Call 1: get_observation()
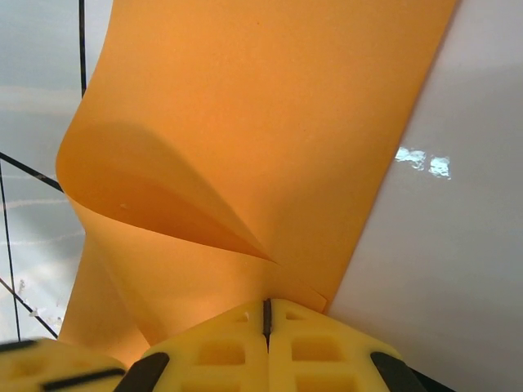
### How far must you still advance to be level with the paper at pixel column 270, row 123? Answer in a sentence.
To be level with the paper at pixel column 270, row 123, the gripper must still advance 14 mm.

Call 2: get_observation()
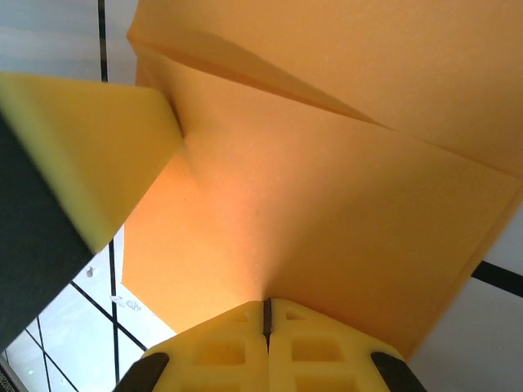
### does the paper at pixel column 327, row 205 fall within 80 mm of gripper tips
yes

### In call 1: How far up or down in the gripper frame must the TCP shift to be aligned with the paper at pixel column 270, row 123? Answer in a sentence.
Relative to where the jaws point in the wrist view, the paper at pixel column 270, row 123 is 53 mm up.

